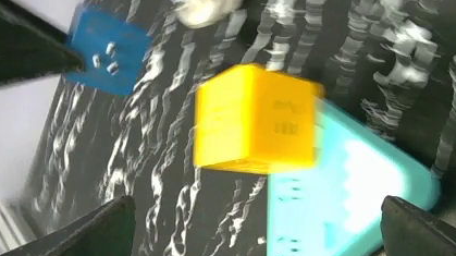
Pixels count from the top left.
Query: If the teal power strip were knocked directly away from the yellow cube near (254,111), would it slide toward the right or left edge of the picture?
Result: right
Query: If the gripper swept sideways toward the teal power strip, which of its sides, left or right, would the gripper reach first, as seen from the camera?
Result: left
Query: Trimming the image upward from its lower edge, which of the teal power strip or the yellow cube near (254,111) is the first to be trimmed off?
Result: the teal power strip
